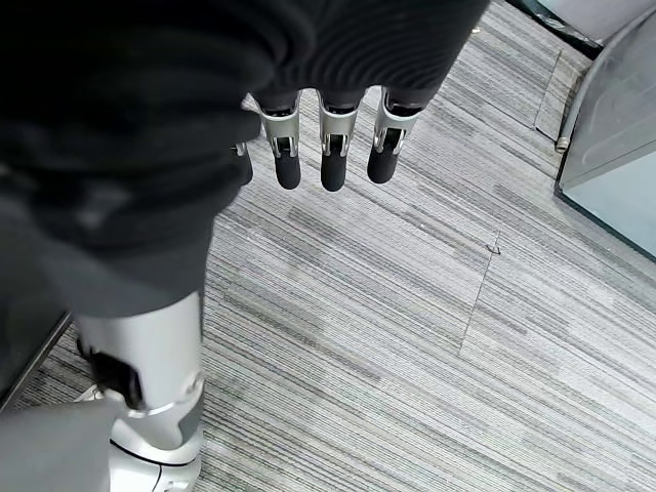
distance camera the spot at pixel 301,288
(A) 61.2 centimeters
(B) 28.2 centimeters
A
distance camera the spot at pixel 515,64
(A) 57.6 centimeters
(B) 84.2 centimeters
B
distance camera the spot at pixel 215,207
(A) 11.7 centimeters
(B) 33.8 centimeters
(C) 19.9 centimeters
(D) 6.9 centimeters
D
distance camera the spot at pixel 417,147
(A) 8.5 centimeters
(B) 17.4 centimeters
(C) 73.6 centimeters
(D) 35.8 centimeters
C
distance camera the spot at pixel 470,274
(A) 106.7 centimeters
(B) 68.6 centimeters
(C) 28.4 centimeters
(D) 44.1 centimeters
B
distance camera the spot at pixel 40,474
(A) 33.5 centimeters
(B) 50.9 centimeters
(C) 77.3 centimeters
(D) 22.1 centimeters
D
